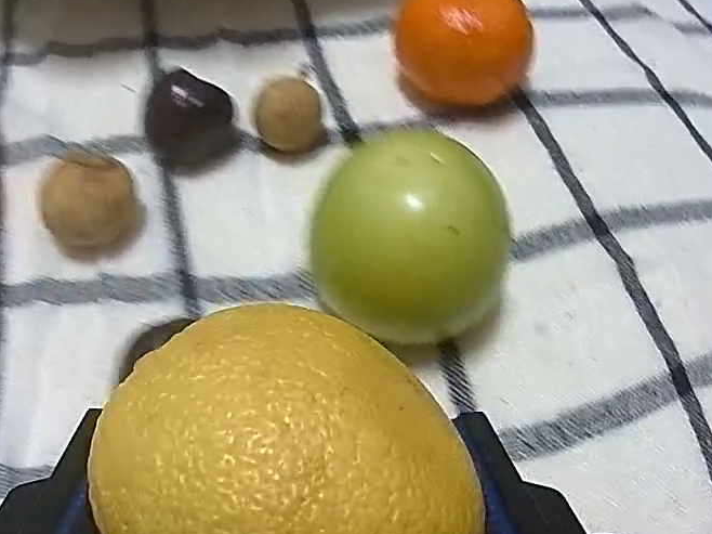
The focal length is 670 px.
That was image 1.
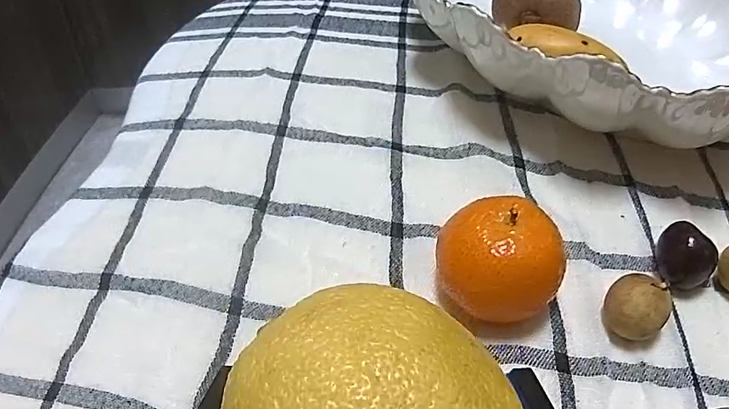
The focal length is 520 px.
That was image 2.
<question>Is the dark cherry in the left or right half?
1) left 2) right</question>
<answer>2</answer>
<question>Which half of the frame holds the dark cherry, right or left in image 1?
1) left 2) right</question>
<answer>1</answer>
